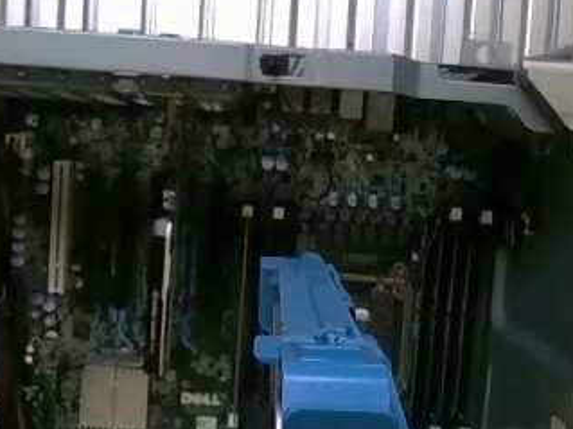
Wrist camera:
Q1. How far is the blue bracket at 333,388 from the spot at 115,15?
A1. 41.0 cm

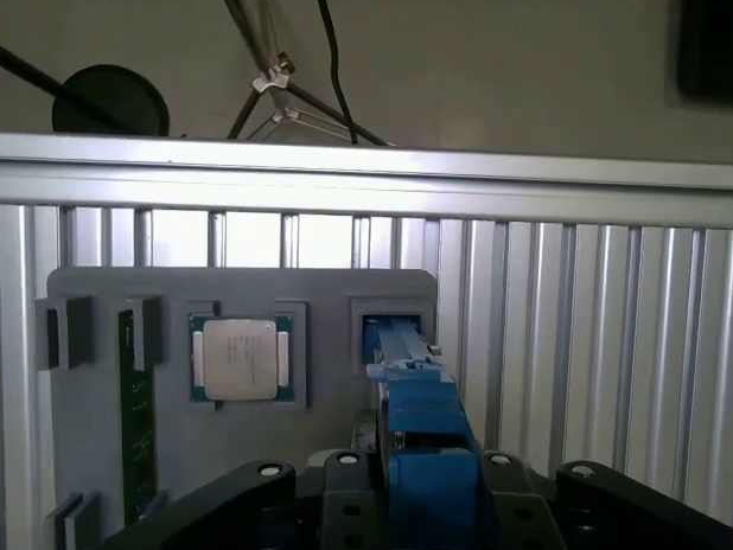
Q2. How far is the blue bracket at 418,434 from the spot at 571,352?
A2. 19.3 cm

